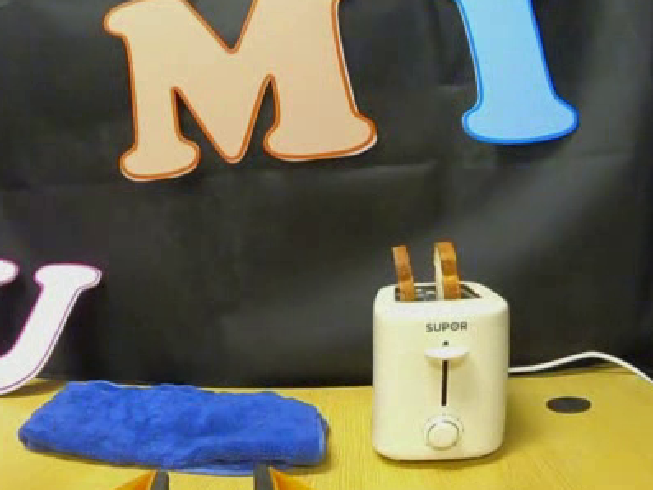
Of pixel (364, 471) and pixel (314, 395), the shallower in depth is pixel (364, 471).
The real-world distance between pixel (314, 395) and pixel (589, 140) is approximately 0.562 metres.
The distance between the lens and pixel (344, 272) is 0.761 metres.
In camera coordinates, pixel (548, 359) has a depth of 0.710 metres.
The camera sees pixel (558, 55) at a depth of 0.673 metres.
Seen from the camera, pixel (589, 140) lies at a depth of 0.672 metres.
Pixel (25, 398) appears at a camera distance of 0.652 metres.
